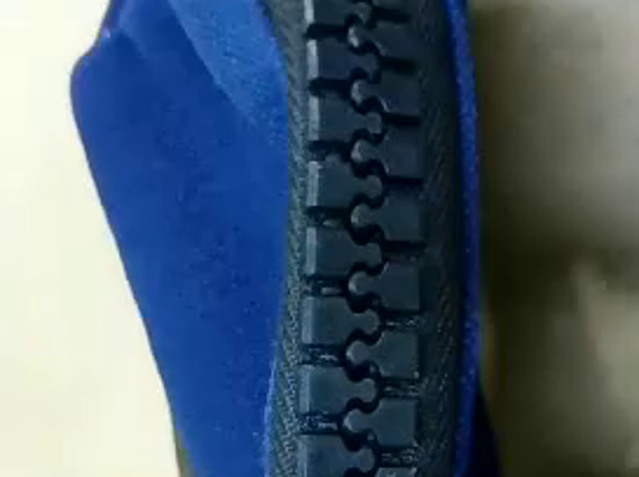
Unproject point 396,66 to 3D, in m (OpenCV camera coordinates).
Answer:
(0.008, -0.019, 0.091)

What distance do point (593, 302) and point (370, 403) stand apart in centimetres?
13.5

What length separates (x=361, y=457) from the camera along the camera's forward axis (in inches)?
3.29

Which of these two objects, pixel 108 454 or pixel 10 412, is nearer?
pixel 108 454

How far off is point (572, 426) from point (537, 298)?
1.35 inches

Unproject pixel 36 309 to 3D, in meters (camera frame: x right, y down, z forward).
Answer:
(-0.071, 0.017, 0.207)

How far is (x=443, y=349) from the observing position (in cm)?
8.6

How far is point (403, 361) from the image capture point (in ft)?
0.279

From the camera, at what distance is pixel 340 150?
0.088 metres

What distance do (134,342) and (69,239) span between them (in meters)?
0.034

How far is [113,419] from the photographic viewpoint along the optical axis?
0.187m

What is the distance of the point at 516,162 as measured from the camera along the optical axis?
217 mm

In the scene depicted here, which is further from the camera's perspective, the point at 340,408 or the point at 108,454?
the point at 108,454

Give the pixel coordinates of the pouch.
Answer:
(188, 242)

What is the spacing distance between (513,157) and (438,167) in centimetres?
13.4

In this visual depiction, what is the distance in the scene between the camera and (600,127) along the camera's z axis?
0.202 metres

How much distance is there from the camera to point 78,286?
19.4cm

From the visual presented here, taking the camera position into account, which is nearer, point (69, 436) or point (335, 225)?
point (335, 225)
